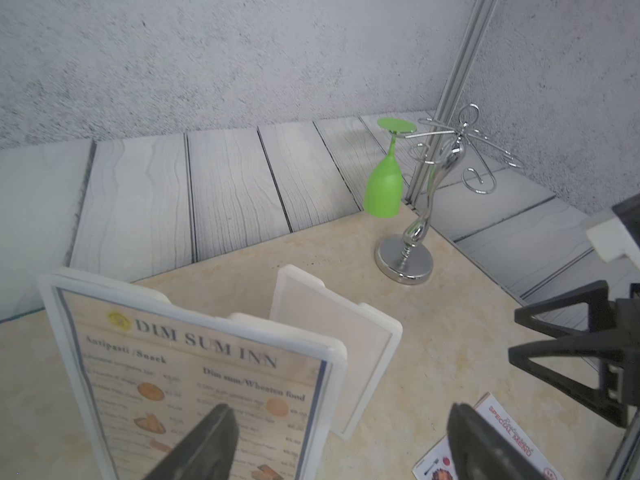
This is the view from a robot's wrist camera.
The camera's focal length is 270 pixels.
**Estimate how much forward motion is left before the fingertips draw even with the large menu. (in millimeters)**
84 millimetres.

**The large menu is on the left or the right of the end effector?**
Left.

